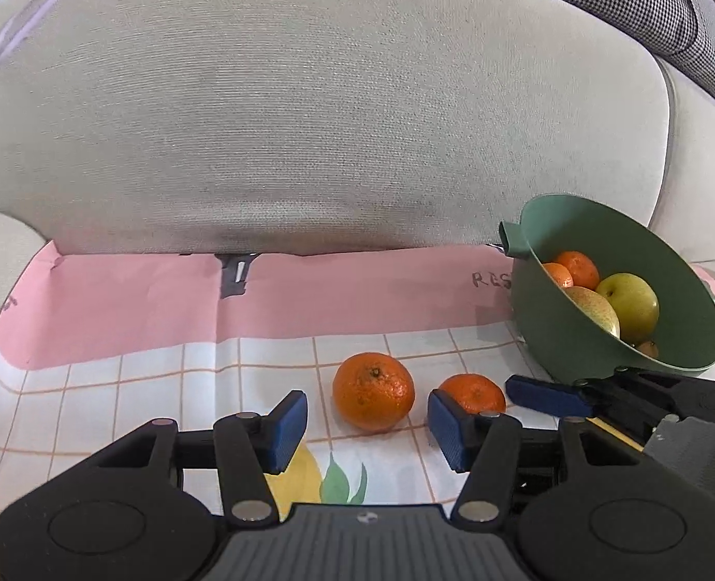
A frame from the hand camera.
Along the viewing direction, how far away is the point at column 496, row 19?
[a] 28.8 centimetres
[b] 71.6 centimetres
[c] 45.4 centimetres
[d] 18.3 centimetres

[a]

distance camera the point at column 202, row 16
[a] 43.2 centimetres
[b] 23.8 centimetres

[b]

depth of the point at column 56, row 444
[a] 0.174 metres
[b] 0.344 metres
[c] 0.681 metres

[a]

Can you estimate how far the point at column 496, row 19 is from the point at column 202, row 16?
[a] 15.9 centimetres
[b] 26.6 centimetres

[b]

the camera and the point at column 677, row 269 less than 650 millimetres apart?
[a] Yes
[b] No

[a]

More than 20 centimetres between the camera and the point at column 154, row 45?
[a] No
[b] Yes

[b]

